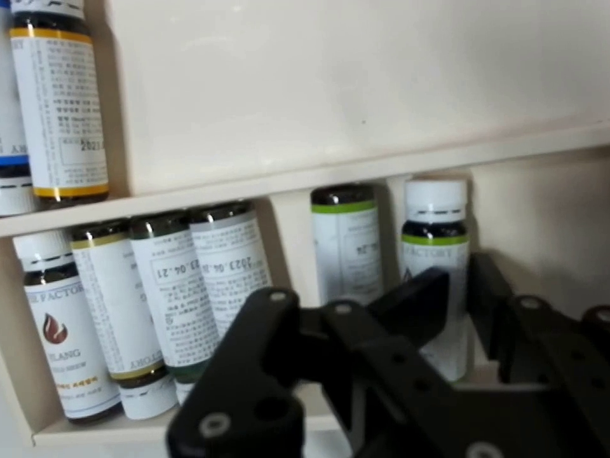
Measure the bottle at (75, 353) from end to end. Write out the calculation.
Real size ≈ 7.9 cm
Edge pixels: (37, 233), (97, 420)
Size in pixels = √((97 − 37)² + (420 − 233)²) = 196 px
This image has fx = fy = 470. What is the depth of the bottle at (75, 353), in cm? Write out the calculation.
Depth = focal length × real size ÷ size in pixels = 470 × 7.9 ÷ 196 = 18.9 cm
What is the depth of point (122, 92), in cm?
18.2
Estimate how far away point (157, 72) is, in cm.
17.9
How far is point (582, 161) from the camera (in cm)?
16.7
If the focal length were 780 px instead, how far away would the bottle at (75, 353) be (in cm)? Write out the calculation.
Depth = focal length × real size ÷ size in pixels = 780 × 7.9 ÷ 196 = 31.4 cm
